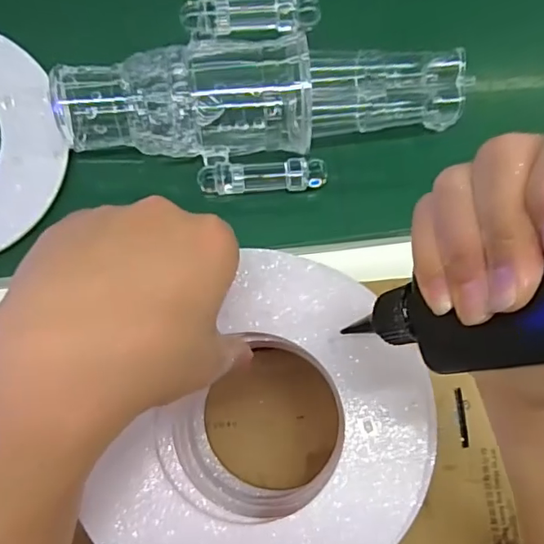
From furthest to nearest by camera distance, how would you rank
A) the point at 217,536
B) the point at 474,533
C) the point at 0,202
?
1. the point at 0,202
2. the point at 474,533
3. the point at 217,536

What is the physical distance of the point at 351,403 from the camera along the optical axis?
0.28 m

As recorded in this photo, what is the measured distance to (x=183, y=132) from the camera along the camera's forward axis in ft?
1.34

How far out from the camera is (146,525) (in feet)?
0.83

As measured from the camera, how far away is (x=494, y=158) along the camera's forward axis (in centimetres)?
18.1

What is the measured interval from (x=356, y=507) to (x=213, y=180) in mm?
264

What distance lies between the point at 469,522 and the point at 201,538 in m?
0.21

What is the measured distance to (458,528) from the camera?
35.4 centimetres

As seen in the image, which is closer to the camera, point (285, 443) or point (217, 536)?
point (217, 536)

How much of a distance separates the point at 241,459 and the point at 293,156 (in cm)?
23.4

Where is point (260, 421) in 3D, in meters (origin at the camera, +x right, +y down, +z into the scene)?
(-0.008, 0.109, 0.369)

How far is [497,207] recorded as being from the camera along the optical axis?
0.592ft

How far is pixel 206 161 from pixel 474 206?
0.887 feet

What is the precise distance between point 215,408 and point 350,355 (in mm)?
122

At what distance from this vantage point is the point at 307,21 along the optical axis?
1.378 feet

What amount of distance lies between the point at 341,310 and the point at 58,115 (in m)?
0.24

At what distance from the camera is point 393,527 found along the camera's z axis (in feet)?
0.86

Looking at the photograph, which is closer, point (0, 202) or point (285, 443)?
point (285, 443)

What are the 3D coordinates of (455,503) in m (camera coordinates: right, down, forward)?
(0.134, 0.169, 0.359)

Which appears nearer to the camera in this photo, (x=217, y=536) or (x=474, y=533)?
(x=217, y=536)

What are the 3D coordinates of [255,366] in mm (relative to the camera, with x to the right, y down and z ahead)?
(-12, 70, 380)

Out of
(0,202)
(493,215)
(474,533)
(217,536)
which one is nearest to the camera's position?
(493,215)

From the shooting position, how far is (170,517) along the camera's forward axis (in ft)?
0.84
